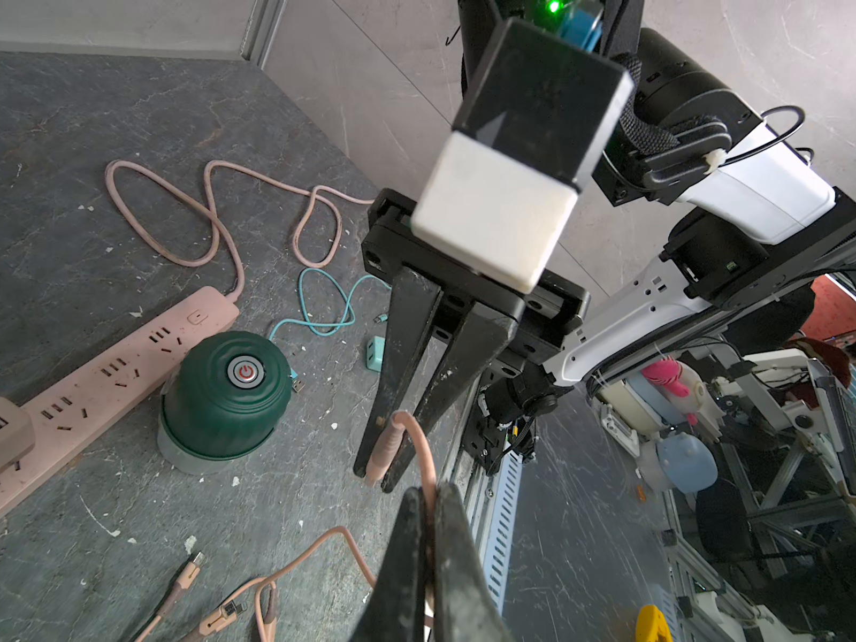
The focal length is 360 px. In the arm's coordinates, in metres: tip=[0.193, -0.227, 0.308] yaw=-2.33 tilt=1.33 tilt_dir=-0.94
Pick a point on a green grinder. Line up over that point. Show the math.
Green grinder: pixel (226, 393)
Spot straight below the gripper: (196, 632)
Error right in the image ≈ -0.052 m (measured parallel to the ground, though from here the point appears right of the landing spot)
Error up in the image ≈ 0.111 m
Image right, in the arm's axes = (cos(yaw), sin(yaw)) = (cos(-2.33), sin(-2.33)) = (-0.688, -0.725)
Image up, in the arm's axes = (-sin(yaw), cos(yaw)) = (0.725, -0.688)
Move = error right · image right + error up · image up = -0.052 · (-0.688, -0.725) + 0.111 · (0.725, -0.688) = (0.116, -0.039) m
New position = tip + move = (0.193, -0.227) + (0.116, -0.039) = (0.309, -0.266) m
Distance to move = √(0.116² + (-0.039)²) = 0.122 m
Lined up before moving (within 0.02 m)? 0.122 ≥ 0.02, so no
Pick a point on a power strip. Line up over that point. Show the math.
Power strip: pixel (76, 409)
Spot straight below the gripper: (196, 632)
Error right in the image ≈ -0.138 m
Error up in the image ≈ 0.109 m
Image right, in the arm's axes = (cos(yaw), sin(yaw)) = (cos(-2.33), sin(-2.33)) = (-0.688, -0.725)
Image up, in the arm's axes = (-sin(yaw), cos(yaw)) = (0.725, -0.688)
Move = error right · image right + error up · image up = -0.138 · (-0.688, -0.725) + 0.109 · (0.725, -0.688) = (0.174, 0.025) m
New position = tip + move = (0.193, -0.227) + (0.174, 0.025) = (0.367, -0.202) m
Distance to move = √(0.174² + 0.025²) = 0.176 m
Lined up before moving (within 0.02 m)? 0.176 ≥ 0.02, so no
